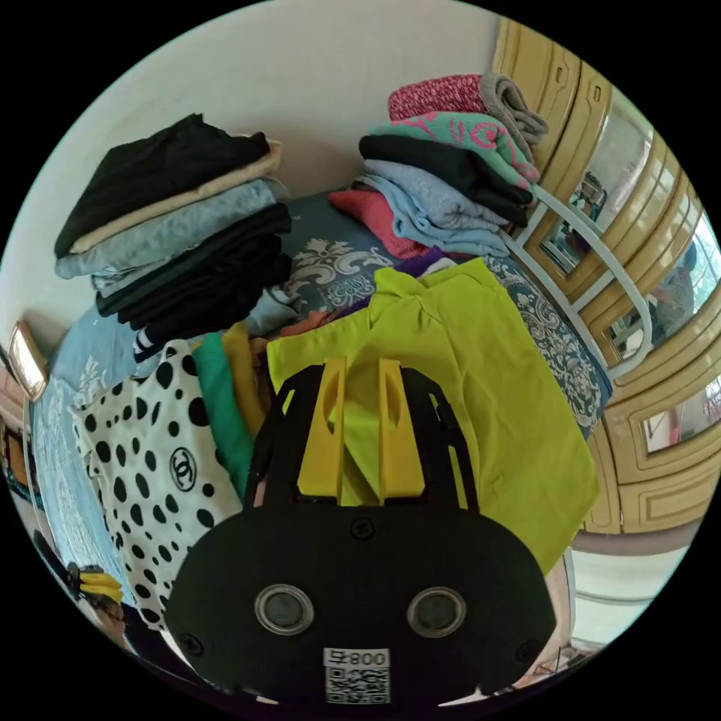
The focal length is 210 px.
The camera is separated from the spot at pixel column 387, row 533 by 1.7 inches.
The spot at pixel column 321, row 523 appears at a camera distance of 1.8 inches.
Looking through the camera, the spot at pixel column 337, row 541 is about 1.6 inches away.
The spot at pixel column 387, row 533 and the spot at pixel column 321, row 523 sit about 0.7 inches from each other.
